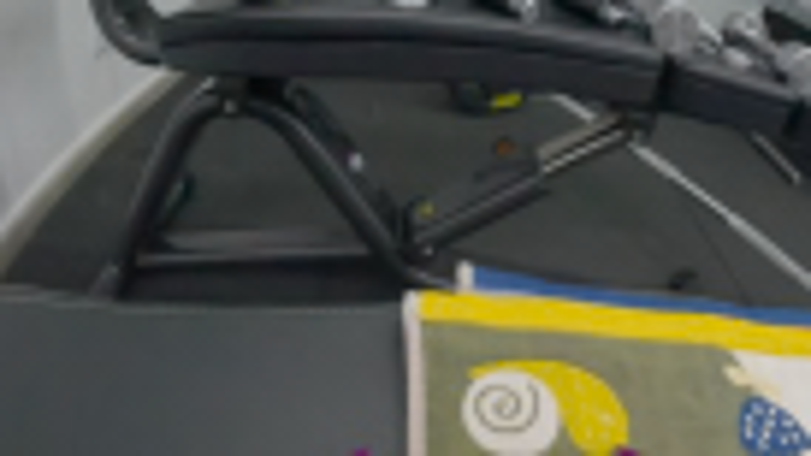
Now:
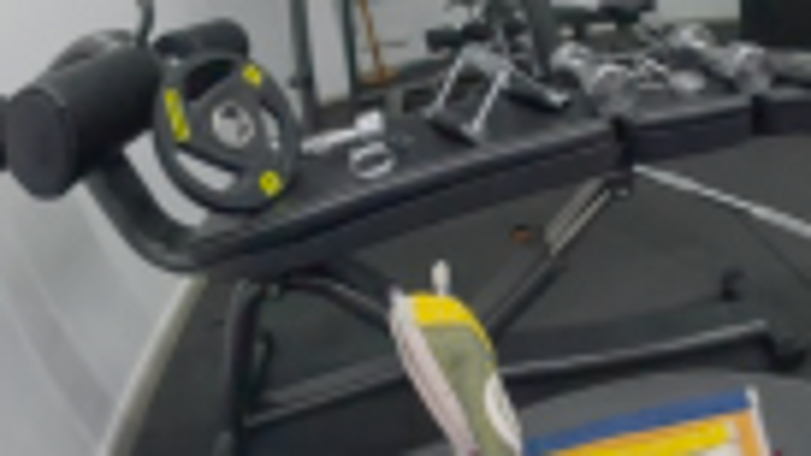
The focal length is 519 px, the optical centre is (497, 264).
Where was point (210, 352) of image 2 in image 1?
[123, 179]
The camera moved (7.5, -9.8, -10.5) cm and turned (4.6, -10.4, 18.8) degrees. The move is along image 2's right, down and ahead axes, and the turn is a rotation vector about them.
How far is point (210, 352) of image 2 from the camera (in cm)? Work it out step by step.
In image 1: (123, 179)
Lens distortion: too large to triangulate
Depth by eye ≈ 140.3 cm
